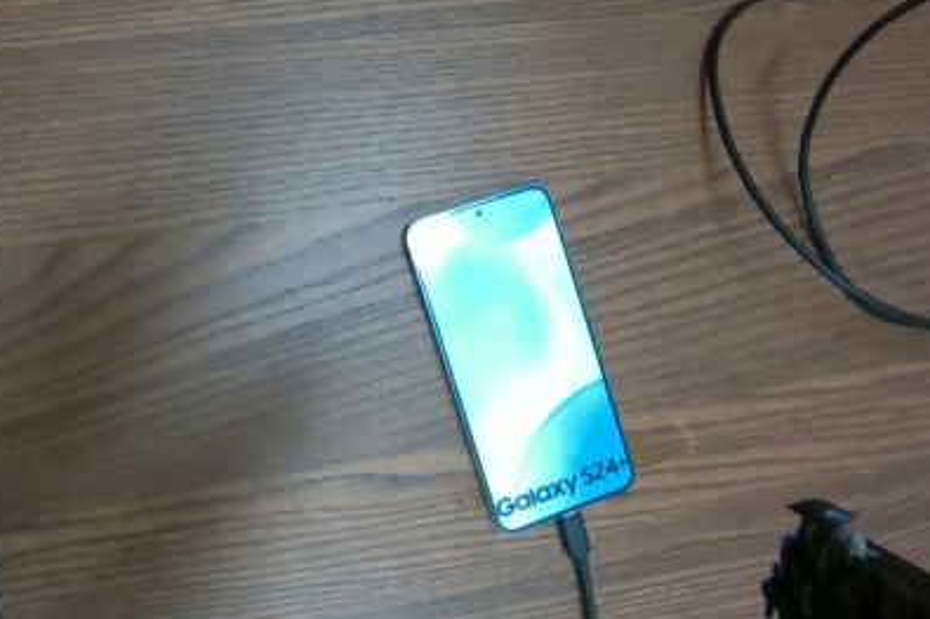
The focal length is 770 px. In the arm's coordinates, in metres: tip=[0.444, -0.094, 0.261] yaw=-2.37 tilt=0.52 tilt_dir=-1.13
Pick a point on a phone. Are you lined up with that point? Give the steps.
Phone: at (488, 255)
Spot straight below the gripper: (254, 385)
Gap right in the image ≈ 0.110 m
Gap up in the image ≈ 0.063 m
Image right, in the arm's axes = (cos(yaw), sin(yaw)) = (cos(-2.37), sin(-2.37)) = (-0.717, -0.697)
Image up, in the arm's axes = (-sin(yaw), cos(yaw)) = (0.697, -0.717)
Move = gap right × image right + gap up × image up = 0.110 × (-0.717, -0.697) + 0.063 × (0.697, -0.717) = (-0.035, -0.122) m
Goal = tip + move = (0.444, -0.094) + (-0.035, -0.122) = (0.409, -0.216) m
Distance to move = √((-0.035)² + (-0.122)²) = 0.127 m
Lined up (within 0.02 m)? 0.127 ≥ 0.02, so no
